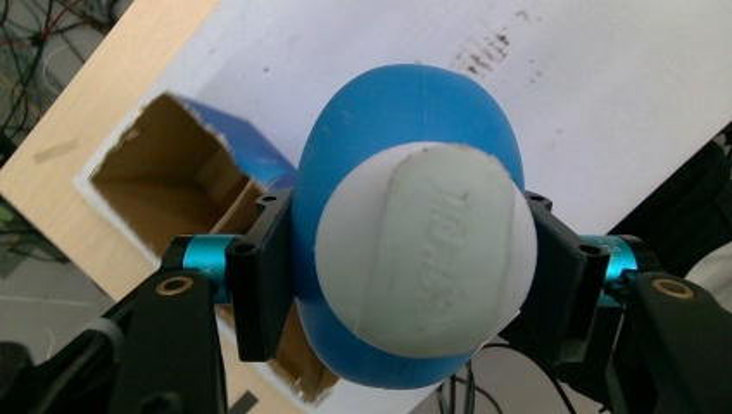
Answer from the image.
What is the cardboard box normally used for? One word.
Storage

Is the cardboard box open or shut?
Open at the top

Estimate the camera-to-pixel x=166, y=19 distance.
445 millimetres

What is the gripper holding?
A blue bottle with a white cap

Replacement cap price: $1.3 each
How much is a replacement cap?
A replacement cap costs $1.3.

